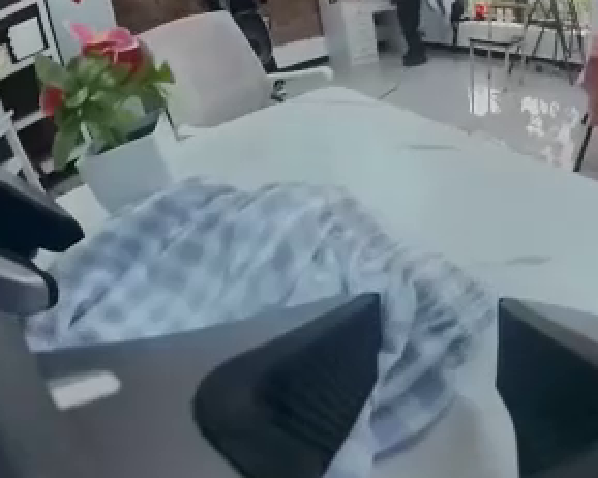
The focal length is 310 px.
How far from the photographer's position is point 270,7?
312.9cm

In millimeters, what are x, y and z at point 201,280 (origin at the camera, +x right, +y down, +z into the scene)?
(-54, 23, 190)

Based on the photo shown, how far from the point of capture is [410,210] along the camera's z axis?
7.67 inches

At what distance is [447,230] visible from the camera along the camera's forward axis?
0.172 m

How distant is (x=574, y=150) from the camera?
3.836 feet

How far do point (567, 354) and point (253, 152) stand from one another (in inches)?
12.16

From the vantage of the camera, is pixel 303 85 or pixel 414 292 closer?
pixel 414 292

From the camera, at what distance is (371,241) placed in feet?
0.530

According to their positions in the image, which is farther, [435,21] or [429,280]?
[435,21]

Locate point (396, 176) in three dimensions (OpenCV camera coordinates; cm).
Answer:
(7.1, -4.5, 22.6)

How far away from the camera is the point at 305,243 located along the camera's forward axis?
175 millimetres

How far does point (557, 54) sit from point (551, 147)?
144.6 centimetres

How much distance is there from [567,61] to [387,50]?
244.4 cm

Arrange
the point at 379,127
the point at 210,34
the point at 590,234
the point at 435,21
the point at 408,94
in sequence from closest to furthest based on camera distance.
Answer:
1. the point at 590,234
2. the point at 379,127
3. the point at 210,34
4. the point at 408,94
5. the point at 435,21

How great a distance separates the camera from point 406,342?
123 mm

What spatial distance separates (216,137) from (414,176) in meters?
0.257

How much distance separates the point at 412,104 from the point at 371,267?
7.853 ft

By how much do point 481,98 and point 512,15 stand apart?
1.454 m

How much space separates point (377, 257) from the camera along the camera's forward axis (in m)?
0.153

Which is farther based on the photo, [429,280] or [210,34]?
[210,34]

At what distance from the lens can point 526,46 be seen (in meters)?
2.085

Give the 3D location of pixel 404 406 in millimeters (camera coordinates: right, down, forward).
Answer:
(34, 64, 113)

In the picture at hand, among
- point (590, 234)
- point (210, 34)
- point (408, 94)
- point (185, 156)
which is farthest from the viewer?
point (408, 94)
